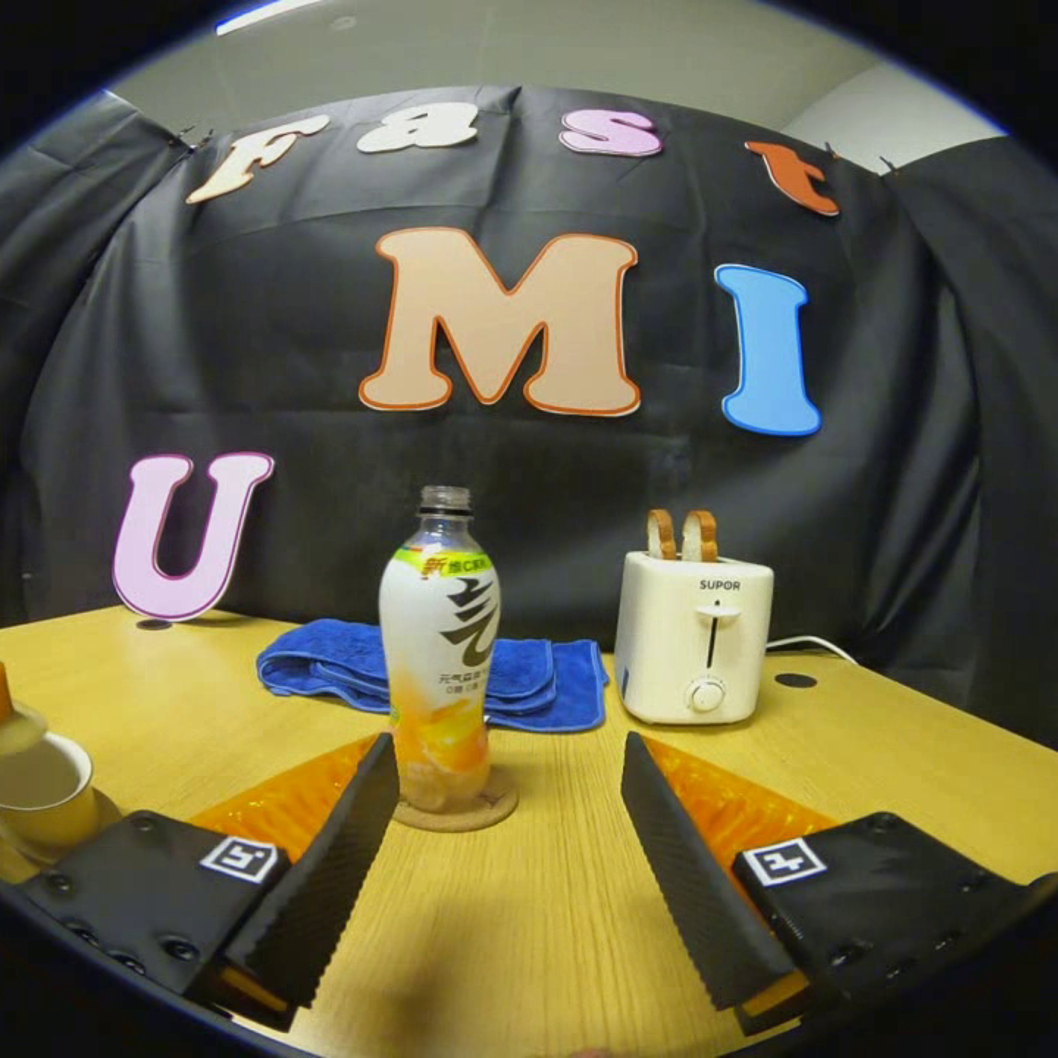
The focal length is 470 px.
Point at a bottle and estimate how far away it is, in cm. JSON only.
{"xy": [440, 589], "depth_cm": 21.3}
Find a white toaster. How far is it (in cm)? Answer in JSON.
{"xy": [694, 604], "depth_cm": 37.8}
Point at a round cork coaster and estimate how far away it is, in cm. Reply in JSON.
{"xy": [485, 813], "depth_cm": 25.1}
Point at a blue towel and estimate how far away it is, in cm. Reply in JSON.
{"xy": [322, 659], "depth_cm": 41.3}
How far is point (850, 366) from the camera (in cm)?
56.8
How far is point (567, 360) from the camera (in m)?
0.591
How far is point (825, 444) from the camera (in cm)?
58.4
